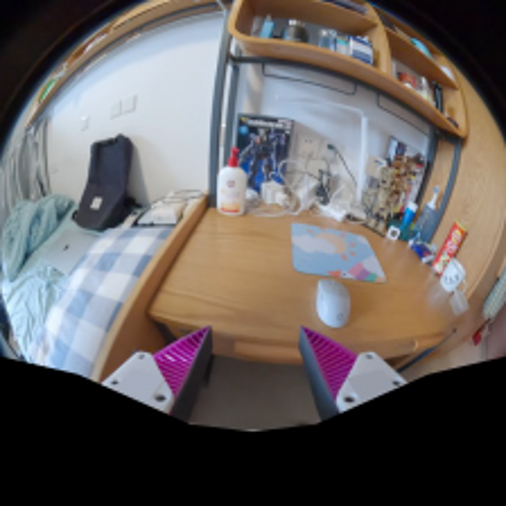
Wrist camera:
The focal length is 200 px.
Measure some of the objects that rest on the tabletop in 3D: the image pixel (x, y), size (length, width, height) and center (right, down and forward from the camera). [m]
1. white computer mouse: [333, 301]; [0.080, 0.051, 0.054]; [0.140, 0.095, 0.330] m

